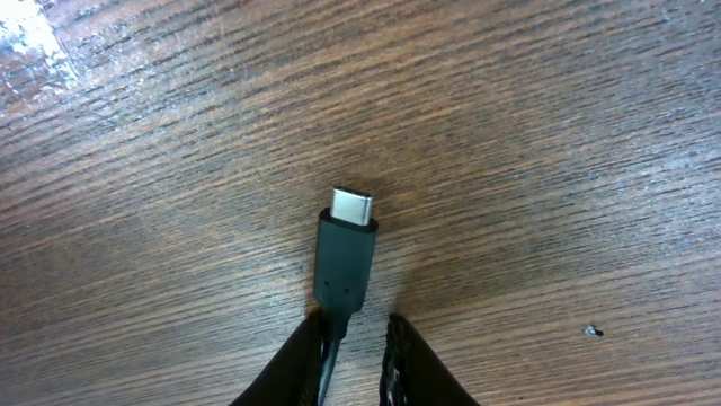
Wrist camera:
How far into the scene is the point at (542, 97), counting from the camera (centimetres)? 6.7
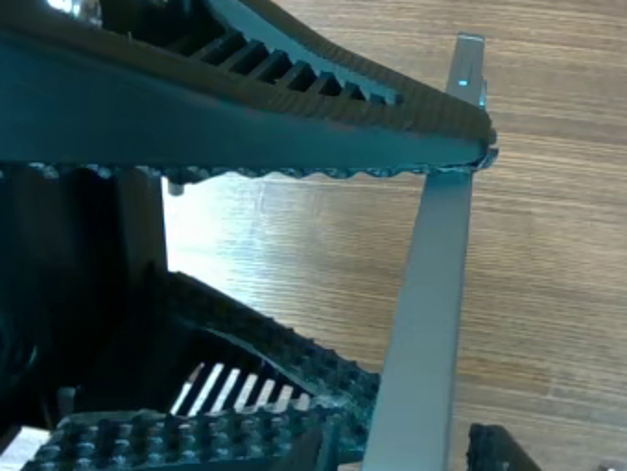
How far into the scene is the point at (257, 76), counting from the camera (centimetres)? 10.0
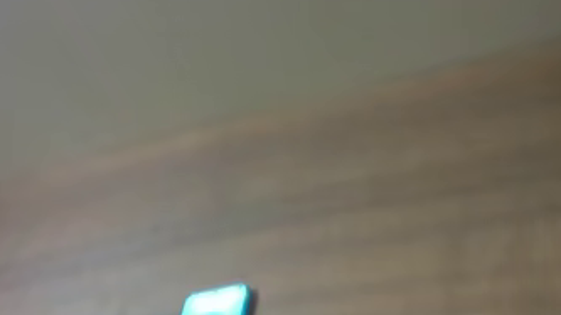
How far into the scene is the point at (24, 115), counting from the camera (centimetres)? 85.5
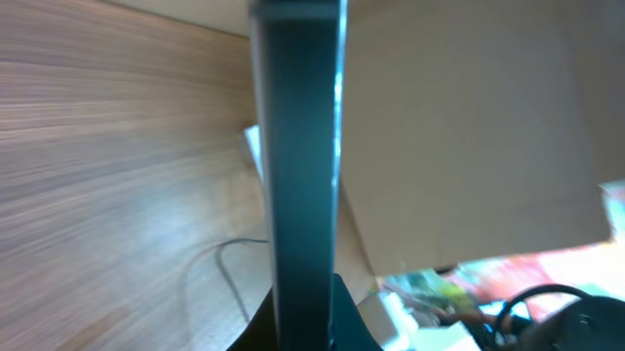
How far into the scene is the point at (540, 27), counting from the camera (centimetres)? 72.6
